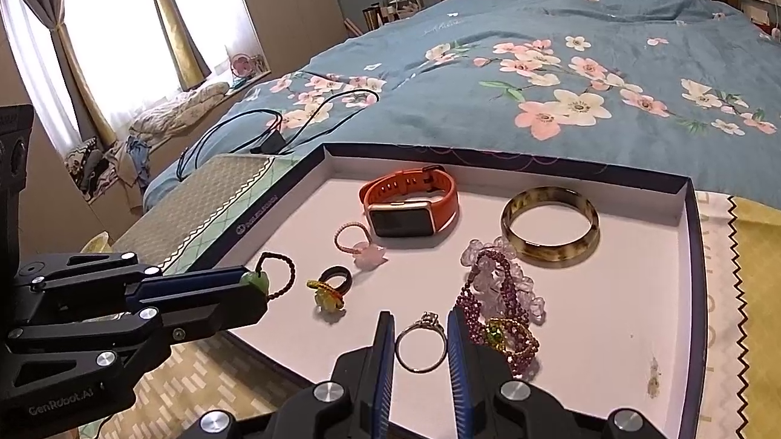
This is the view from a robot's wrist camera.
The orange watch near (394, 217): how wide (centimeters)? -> 6.1 cm
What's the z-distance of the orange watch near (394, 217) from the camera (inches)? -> 9.4 in
